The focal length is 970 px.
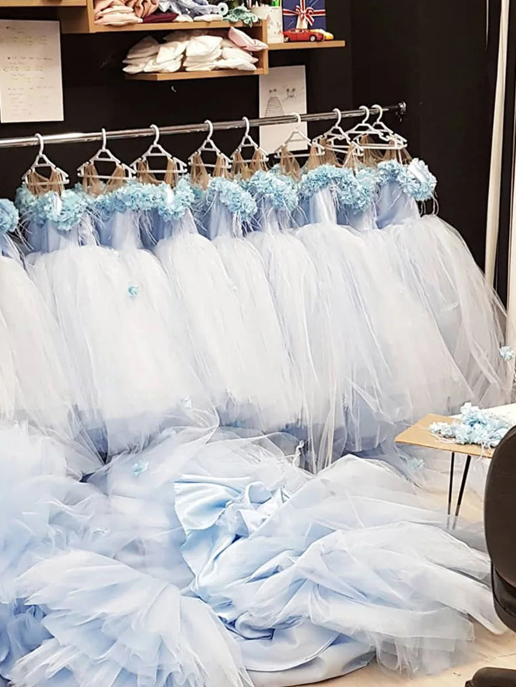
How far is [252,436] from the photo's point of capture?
118 inches

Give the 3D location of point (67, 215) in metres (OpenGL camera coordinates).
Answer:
(-0.55, 0.37, -2.79)

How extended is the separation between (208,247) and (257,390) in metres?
0.47

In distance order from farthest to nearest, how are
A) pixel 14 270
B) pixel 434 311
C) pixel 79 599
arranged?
pixel 434 311, pixel 14 270, pixel 79 599

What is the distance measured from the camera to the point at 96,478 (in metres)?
2.81

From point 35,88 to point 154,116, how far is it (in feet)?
1.48

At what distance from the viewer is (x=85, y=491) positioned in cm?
267

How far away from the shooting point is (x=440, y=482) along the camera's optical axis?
333 cm

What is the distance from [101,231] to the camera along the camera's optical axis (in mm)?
2922

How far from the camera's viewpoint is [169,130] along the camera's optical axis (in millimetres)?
2971

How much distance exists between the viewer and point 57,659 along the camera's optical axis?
2.19 m

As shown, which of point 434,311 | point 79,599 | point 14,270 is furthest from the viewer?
point 434,311

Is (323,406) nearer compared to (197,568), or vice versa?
(197,568)

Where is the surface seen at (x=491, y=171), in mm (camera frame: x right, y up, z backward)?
(908, 671, -3800)

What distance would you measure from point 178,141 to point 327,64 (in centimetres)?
72

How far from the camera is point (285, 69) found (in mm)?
3595

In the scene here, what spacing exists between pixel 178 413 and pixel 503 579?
1162 mm

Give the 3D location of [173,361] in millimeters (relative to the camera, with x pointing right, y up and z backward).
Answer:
(-249, -52, -2855)

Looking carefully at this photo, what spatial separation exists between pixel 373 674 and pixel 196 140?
6.29 ft

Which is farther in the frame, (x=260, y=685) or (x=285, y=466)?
(x=285, y=466)

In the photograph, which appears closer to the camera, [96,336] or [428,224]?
[96,336]

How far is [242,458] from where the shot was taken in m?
2.84

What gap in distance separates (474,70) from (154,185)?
1.50 metres
